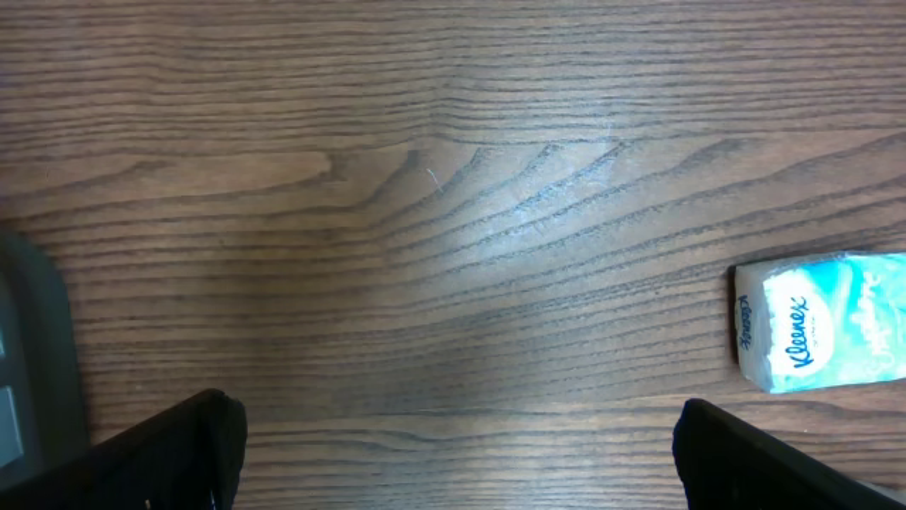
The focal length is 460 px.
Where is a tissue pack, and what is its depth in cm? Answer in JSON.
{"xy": [823, 302], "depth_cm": 18.5}
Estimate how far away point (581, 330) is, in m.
0.213
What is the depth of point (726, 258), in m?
0.211
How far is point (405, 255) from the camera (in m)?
0.209
